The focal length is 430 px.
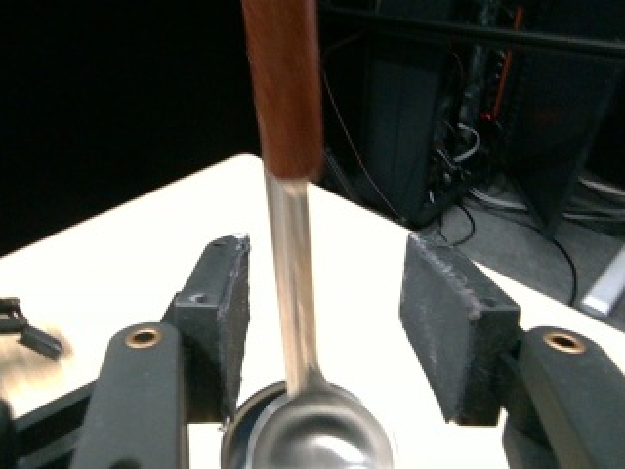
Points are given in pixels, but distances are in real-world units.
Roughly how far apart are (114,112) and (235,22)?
0.45m

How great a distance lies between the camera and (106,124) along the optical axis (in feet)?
3.48

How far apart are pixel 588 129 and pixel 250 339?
1190mm

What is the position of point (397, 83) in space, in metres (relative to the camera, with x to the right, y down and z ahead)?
(0.259, -0.465, 1.322)

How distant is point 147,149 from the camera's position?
1175 mm

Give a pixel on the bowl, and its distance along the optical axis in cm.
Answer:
[311, 440], 33.4 cm

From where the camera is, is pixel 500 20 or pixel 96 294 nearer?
pixel 96 294

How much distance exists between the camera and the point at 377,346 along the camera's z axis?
40.8cm

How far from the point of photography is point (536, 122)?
148.5 cm

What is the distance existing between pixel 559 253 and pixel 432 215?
42.1 centimetres

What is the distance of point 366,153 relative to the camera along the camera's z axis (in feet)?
5.03

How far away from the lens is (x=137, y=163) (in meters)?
1.17

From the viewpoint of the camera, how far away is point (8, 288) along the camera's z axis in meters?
0.50

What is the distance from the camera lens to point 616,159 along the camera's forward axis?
169.8 cm

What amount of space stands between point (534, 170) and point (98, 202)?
4.598 feet

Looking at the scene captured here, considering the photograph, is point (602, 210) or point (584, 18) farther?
point (602, 210)

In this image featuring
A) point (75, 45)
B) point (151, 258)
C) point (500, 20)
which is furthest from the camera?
point (500, 20)

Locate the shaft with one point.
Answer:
(291,294)

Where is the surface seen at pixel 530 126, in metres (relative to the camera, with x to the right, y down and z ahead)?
(0.756, -0.378, 1.527)
